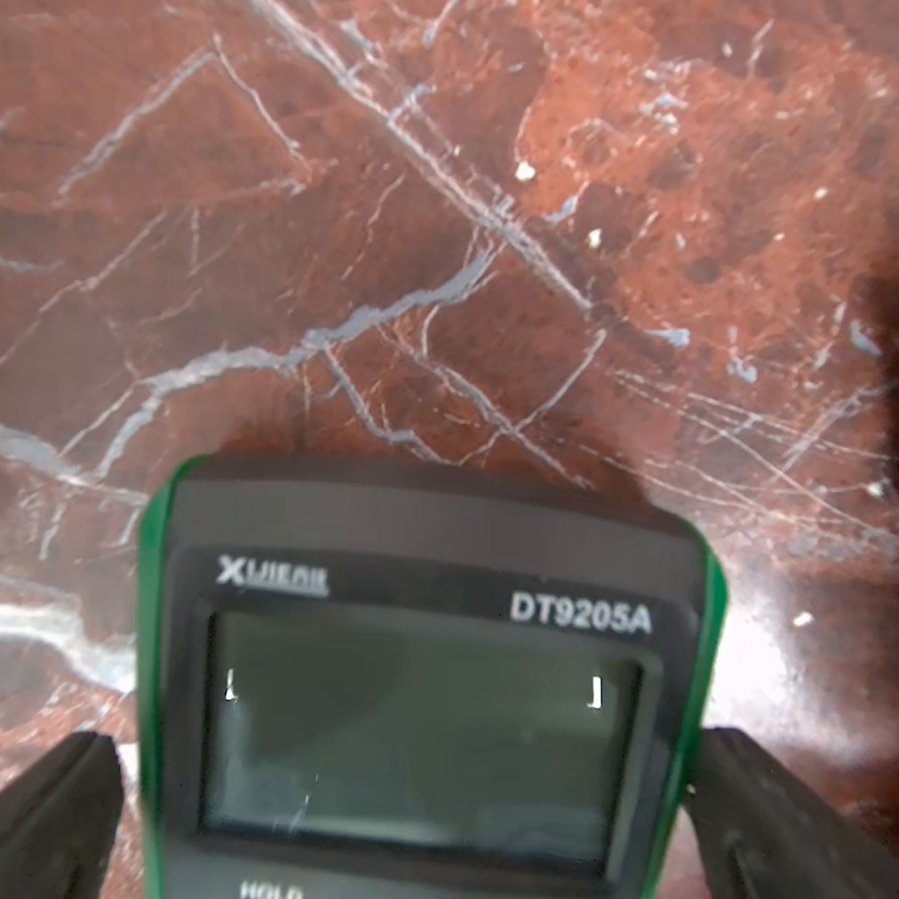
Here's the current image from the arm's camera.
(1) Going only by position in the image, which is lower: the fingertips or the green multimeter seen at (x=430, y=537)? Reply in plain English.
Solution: The fingertips are lower in the image.
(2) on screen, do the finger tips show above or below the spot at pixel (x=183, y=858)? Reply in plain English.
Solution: In the camera image, the finger tips are above the spot at pixel (x=183, y=858).
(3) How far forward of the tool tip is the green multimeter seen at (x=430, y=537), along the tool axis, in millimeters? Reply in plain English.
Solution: For the fingertips to be even with the green multimeter seen at (x=430, y=537), the arm must advance 6 millimeters.
